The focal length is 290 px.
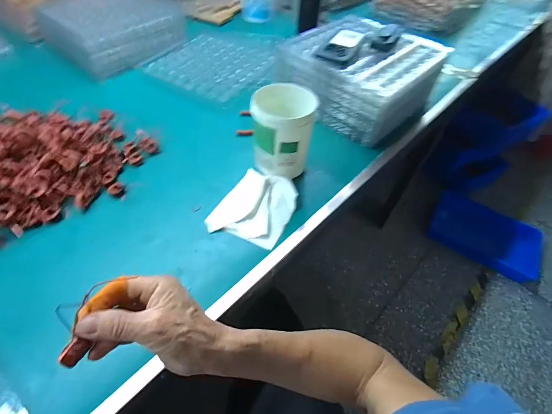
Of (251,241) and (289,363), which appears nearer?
(289,363)

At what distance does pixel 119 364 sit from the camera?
0.354 meters

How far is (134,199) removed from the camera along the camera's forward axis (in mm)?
506

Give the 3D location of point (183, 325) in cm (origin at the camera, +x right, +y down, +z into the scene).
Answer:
(-8.1, 10.4, 25.5)

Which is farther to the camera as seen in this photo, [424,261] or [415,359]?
[424,261]

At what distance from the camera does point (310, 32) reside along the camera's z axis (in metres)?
0.712

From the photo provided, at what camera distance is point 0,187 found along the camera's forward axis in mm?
444

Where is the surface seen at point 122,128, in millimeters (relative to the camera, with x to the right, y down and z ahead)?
(-324, -167, 615)

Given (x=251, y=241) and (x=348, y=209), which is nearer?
(x=251, y=241)

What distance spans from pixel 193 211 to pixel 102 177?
6.93 inches

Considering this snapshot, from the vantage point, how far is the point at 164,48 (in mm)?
787

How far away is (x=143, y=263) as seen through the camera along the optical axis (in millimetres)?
436

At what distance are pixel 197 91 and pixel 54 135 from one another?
315mm

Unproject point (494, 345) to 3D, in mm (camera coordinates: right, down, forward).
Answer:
(802, 510, 1065)

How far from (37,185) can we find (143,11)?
687mm

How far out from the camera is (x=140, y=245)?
457 mm

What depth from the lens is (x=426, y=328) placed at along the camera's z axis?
1.087 metres

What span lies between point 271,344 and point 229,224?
0.219 metres

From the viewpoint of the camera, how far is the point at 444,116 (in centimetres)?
106.4

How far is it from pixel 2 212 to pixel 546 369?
160.3 centimetres

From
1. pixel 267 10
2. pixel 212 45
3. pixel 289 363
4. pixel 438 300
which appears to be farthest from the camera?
pixel 438 300

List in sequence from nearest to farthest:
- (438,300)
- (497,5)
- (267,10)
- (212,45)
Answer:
(212,45)
(267,10)
(438,300)
(497,5)

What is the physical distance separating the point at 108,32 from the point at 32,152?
45.1cm
